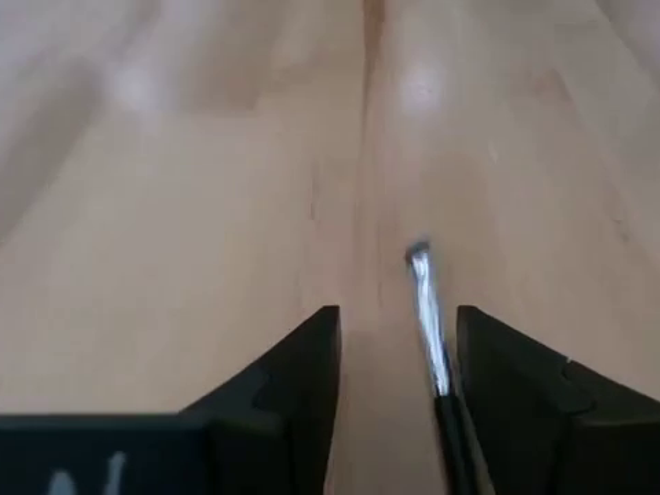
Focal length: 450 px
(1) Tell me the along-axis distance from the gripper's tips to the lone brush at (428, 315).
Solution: 0.5 inches
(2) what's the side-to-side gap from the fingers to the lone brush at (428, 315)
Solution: right: 0.3 inches
